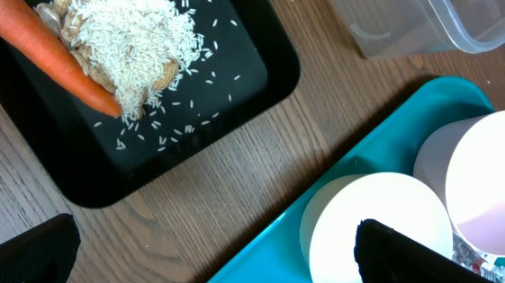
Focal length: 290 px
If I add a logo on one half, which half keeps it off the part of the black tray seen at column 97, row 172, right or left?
right
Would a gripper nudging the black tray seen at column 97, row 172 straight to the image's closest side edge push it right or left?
left
